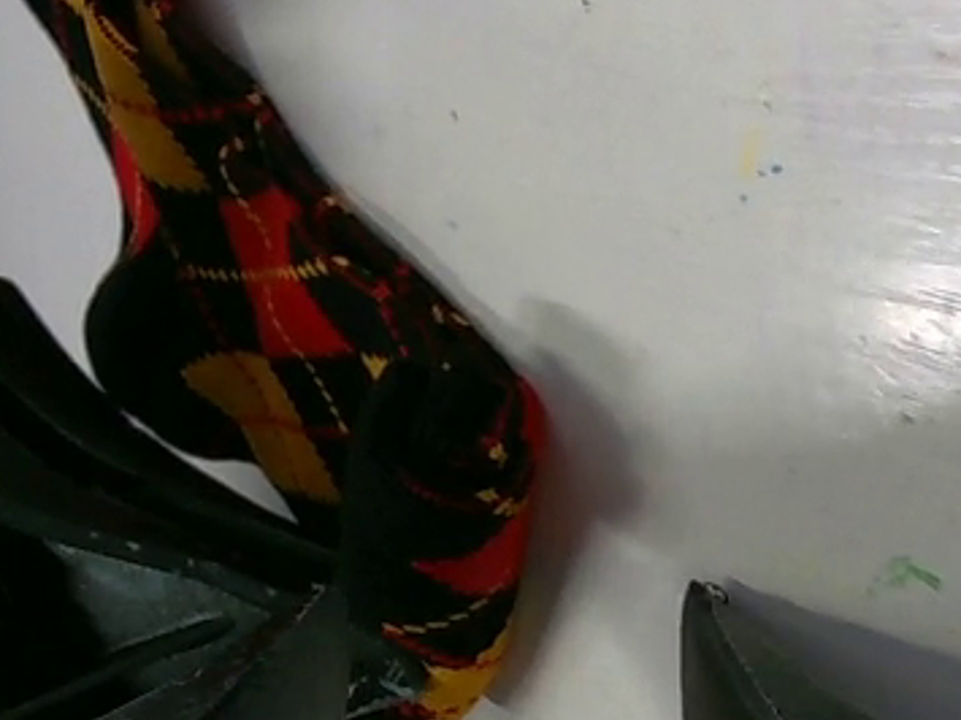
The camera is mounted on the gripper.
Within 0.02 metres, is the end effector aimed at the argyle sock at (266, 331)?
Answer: no
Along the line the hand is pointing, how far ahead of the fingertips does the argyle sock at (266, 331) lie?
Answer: around 7.9 centimetres
